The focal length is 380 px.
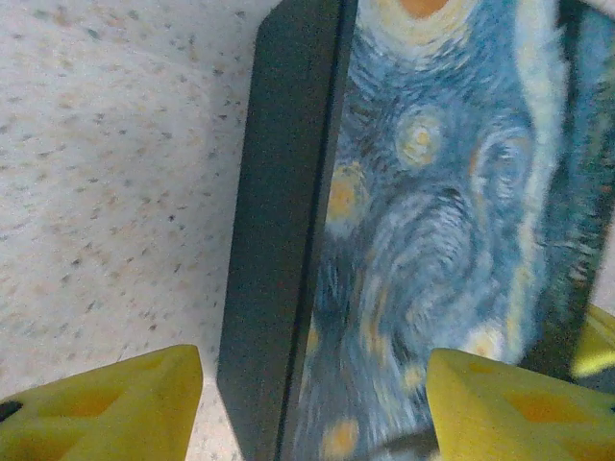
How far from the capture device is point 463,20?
9.9cm

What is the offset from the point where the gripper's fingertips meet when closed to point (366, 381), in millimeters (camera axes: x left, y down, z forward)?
(-16, 10, 15)

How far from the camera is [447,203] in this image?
109mm

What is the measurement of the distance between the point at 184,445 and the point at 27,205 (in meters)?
0.097

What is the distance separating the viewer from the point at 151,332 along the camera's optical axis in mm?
151

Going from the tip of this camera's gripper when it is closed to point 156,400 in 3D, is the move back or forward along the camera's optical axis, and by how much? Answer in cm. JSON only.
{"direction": "back", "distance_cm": 2.4}

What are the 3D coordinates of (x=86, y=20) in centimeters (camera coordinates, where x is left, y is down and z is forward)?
(7.2, -6.8, 12.1)

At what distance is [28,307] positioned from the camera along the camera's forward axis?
13.1 cm

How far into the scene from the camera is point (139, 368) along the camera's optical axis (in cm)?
7.7

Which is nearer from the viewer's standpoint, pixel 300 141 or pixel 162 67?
pixel 300 141

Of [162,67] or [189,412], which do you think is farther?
[162,67]

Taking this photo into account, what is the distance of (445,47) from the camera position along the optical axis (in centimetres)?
9.9

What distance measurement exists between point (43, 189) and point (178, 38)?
0.230ft

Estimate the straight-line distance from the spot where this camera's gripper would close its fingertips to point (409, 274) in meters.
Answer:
0.039

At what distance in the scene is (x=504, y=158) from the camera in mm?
113

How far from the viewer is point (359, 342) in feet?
0.346

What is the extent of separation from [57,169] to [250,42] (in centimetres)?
8.3

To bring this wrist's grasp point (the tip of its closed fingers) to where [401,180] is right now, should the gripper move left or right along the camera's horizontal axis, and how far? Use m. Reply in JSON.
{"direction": "right", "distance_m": 0.024}

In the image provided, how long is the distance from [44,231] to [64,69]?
0.055m

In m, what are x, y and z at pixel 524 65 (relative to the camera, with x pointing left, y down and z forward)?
(-0.063, -0.048, 0.108)

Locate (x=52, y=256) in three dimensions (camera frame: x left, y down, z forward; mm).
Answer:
(90, 10, 131)

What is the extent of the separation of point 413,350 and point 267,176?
68mm

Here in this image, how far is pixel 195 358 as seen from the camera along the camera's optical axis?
0.293ft

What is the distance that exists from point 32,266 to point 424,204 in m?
0.133

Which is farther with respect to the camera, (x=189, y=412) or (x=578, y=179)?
(x=578, y=179)
